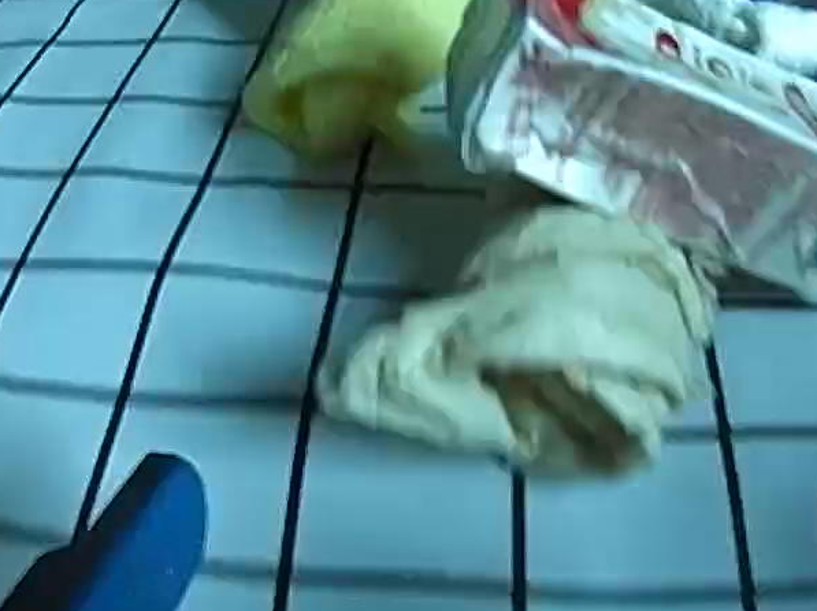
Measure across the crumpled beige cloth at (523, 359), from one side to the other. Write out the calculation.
True size: about 5.1 cm
Opposite edges: (497, 455), (567, 208)
Size in the image = sqrt((567 - 497)^2 + (455 - 208)^2) = 257 px
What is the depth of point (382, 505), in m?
0.161
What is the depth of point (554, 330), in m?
0.144
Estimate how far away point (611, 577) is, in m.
0.152
